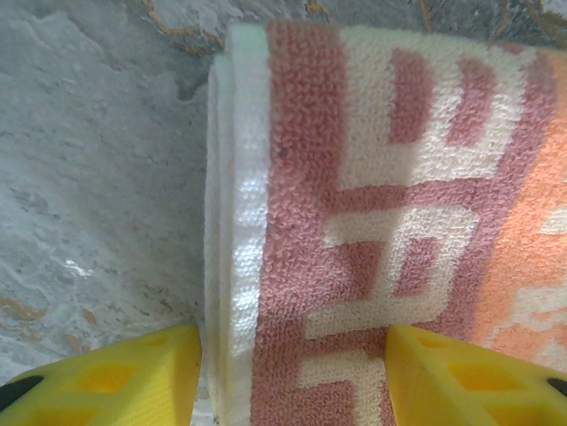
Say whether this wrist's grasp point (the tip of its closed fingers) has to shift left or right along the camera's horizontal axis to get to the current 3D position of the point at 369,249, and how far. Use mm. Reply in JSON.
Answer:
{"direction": "right", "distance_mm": 17}

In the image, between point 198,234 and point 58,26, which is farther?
point 198,234

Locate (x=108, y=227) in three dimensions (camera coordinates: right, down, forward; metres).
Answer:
(-0.044, 0.003, 0.086)

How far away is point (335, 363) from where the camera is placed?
0.090m

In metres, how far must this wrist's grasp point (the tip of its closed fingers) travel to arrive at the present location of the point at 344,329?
0.015

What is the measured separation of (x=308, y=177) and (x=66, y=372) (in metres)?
0.059

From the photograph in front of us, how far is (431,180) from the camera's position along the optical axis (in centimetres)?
7.4

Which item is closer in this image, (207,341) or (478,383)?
(478,383)

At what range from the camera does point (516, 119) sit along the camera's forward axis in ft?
0.238

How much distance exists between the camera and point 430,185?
0.074 metres

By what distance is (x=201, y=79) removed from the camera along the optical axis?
0.263ft

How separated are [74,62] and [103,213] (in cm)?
3.4

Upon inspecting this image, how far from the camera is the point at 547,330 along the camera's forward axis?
10.5cm

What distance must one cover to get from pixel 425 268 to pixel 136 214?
74 mm

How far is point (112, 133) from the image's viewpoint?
7.9 cm

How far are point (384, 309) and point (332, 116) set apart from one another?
0.053 metres

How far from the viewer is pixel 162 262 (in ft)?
0.300

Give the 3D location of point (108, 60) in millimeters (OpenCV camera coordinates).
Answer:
(-39, -33, 75)

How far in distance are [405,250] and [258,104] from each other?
1.94 inches

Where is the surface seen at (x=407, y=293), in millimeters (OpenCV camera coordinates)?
(31, 21, 89)

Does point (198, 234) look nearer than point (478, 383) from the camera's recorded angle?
No

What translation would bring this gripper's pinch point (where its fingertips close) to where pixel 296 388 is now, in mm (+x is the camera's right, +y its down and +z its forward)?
(1, 10, -4)

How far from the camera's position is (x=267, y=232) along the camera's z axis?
0.066m
